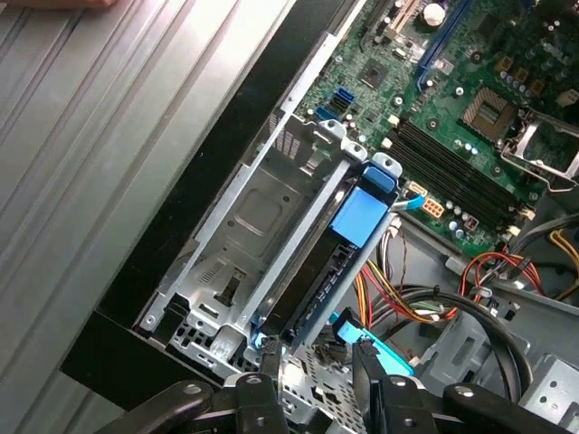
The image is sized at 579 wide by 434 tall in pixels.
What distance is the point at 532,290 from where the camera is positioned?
30.5 centimetres

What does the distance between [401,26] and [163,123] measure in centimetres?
23.6

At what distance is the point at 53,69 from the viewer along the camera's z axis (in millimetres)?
332

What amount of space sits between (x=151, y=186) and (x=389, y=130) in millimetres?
230

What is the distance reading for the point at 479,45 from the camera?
1.095ft

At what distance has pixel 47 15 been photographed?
0.329m

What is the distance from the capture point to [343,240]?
19.5cm

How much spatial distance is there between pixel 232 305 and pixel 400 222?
0.606 ft

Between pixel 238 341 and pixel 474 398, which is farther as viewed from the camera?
pixel 238 341

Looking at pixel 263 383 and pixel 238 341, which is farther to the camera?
pixel 238 341

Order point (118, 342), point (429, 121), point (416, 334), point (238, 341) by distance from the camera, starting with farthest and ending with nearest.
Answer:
1. point (416, 334)
2. point (429, 121)
3. point (238, 341)
4. point (118, 342)

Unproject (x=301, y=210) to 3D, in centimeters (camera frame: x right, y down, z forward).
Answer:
(1.2, -1.1, 34.6)

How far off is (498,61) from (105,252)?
1.361 ft

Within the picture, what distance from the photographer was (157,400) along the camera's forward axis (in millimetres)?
96

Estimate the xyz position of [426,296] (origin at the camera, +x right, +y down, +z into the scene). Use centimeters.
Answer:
(11.4, 6.2, 29.8)

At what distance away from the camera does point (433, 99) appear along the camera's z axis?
334 millimetres

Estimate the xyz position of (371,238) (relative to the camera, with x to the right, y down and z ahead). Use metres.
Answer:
(0.046, 0.009, 0.200)

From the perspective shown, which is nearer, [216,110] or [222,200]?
[222,200]

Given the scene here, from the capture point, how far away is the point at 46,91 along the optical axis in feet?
1.090

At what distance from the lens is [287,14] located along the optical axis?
0.553ft

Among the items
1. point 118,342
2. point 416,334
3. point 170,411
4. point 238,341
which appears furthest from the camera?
point 416,334

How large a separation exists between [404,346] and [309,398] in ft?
0.636

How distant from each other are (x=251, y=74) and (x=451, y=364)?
0.278 m
